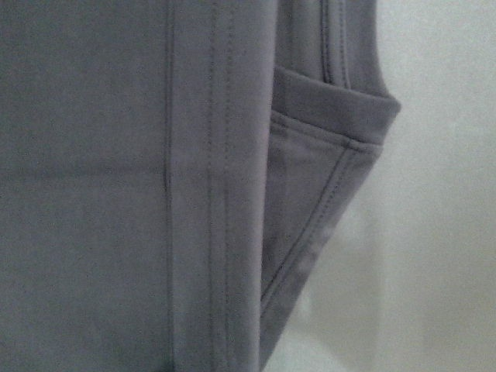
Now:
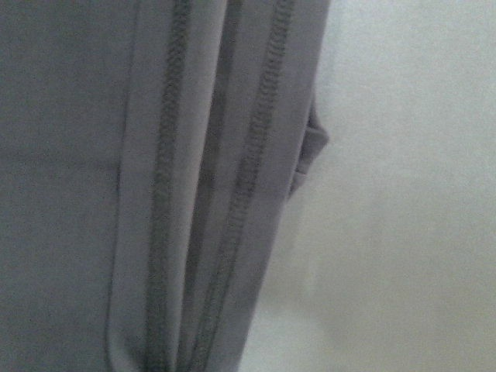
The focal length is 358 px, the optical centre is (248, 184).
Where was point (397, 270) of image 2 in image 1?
[481, 229]
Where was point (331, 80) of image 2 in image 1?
[392, 47]
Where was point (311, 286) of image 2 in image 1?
[400, 257]
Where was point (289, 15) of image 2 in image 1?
out of view
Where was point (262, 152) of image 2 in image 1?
[338, 129]
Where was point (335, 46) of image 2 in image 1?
[391, 13]
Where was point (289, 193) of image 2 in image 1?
[368, 166]
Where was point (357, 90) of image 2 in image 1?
[419, 53]
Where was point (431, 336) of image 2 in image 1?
out of view
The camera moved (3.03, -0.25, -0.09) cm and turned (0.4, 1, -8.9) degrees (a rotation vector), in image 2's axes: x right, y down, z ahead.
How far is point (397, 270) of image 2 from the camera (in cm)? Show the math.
Match in image 1: (481, 229)
Lens distortion: small
With the camera's turn undone = (481, 229) rotated by (-0.4, -1, 8.9) degrees = (463, 266)
Shift in x = 463 - 397 = 66 px
Pixels from centre = 463 - 248 = 215 px
Depth = (focal length · move right - pixels from centre · move ahead) / shift = (358 · 3.03 - 215 · (-0.09)) / 66 = (1084.74 - (-19.35)) / 66 = 1104.09 / 66 = 16.7 cm
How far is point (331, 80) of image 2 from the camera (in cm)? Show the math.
Match in image 1: (392, 47)
Lens distortion: small
With the camera's turn undone = (392, 47) rotated by (-0.4, -1, 8.9) degrees = (403, 74)
Shift in x = 403 - 331 = 72 px
Pixels from centre = 403 - 248 = 155 px
Depth = (focal length · move right - pixels from centre · move ahead) / shift = (358 · 3.03 - 155 · (-0.09)) / 72 = (1084.74 - (-13.95)) / 72 = 1098.69 / 72 = 15.3 cm
